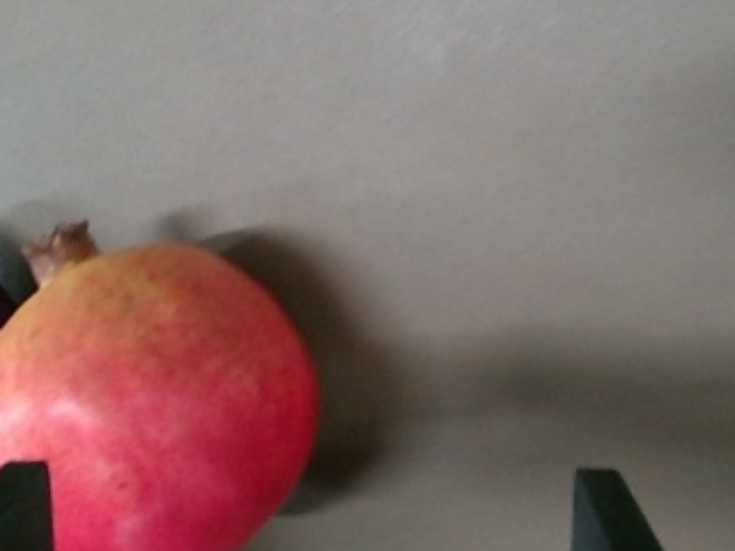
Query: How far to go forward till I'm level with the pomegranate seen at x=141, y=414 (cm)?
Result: Approximately 1.8 cm.
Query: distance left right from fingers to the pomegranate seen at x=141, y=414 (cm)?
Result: 3.7 cm left.
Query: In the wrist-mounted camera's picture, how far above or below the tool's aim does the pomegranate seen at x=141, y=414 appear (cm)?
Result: 0.7 cm up.
